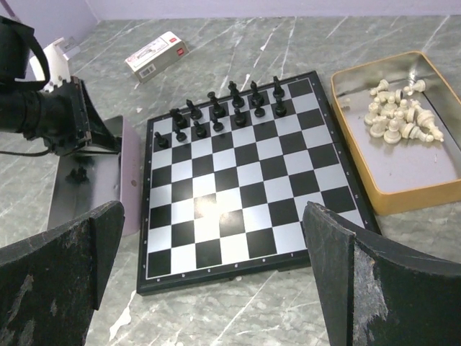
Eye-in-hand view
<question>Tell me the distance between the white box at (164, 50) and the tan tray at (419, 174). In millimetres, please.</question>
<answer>477 mm</answer>
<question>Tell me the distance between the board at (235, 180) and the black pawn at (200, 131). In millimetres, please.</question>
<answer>104 mm</answer>
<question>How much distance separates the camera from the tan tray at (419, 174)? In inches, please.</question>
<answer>14.1 in</answer>
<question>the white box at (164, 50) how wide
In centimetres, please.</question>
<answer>5.9 cm</answer>
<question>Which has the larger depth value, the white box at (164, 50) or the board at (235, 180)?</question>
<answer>the white box</answer>
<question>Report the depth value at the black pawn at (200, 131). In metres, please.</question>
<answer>0.467 m</answer>
